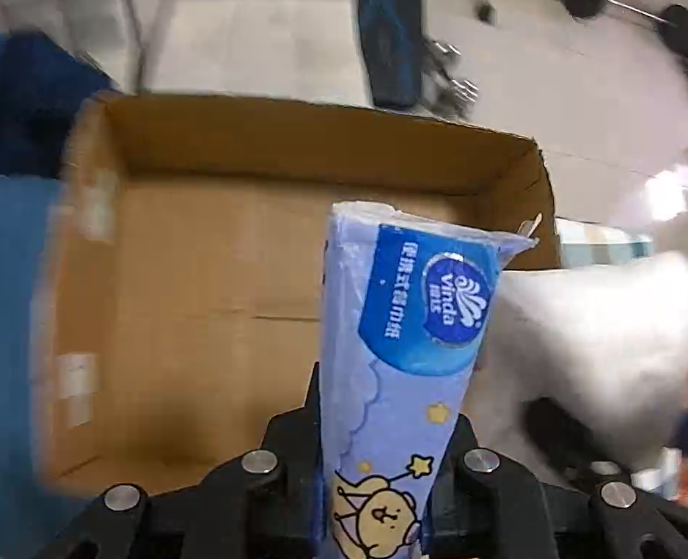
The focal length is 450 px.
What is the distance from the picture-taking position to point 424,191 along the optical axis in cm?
37.5

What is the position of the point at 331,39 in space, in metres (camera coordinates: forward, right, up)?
(0.777, -0.027, 0.458)

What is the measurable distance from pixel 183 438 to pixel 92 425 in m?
0.070

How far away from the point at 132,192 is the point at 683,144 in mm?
2221

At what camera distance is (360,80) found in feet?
2.490

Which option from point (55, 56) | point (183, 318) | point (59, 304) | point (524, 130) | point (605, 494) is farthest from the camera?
point (524, 130)

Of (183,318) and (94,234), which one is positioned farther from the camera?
(183,318)

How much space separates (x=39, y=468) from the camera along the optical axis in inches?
10.35

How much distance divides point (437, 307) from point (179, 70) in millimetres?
798

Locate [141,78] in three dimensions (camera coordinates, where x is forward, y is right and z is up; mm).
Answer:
(709, -377, 363)

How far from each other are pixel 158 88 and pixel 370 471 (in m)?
0.781

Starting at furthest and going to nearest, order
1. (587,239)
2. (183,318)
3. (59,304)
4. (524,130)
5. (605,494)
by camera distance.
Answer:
1. (524,130)
2. (587,239)
3. (183,318)
4. (59,304)
5. (605,494)

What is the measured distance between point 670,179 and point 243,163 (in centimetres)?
187.5

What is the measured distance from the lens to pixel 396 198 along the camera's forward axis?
0.370m

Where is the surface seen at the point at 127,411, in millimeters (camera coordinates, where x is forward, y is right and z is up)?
(289, -156, -97)

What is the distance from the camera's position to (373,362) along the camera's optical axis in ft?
0.232

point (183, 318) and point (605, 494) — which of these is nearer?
point (605, 494)

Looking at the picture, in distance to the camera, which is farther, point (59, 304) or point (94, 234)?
point (94, 234)

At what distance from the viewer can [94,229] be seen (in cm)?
25.3

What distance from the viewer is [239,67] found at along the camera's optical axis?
2.377 ft

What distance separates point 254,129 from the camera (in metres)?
0.282

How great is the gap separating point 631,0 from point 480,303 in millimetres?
2753

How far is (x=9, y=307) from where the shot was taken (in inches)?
11.21
